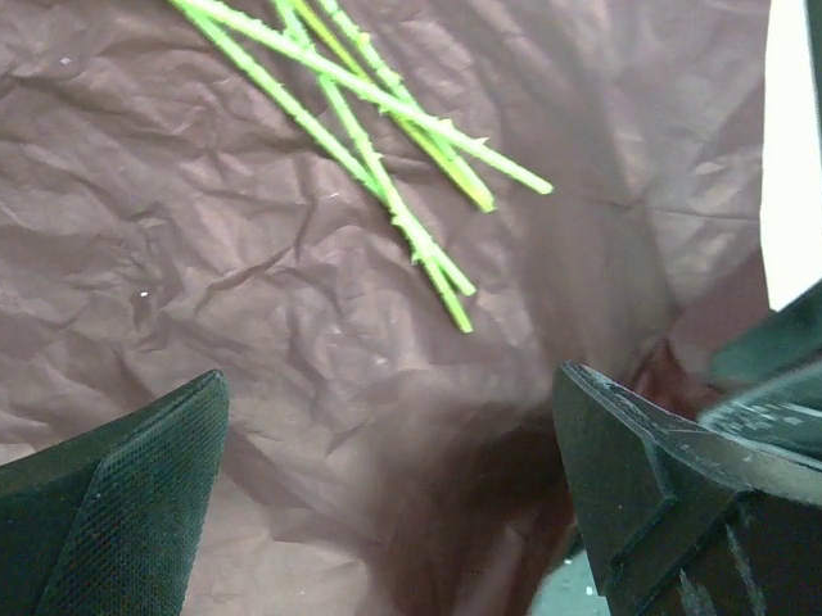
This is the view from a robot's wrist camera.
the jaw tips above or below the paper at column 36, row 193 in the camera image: Below.
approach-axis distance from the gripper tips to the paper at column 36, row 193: 56 millimeters.
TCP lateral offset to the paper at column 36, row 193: Left 113 millimeters.
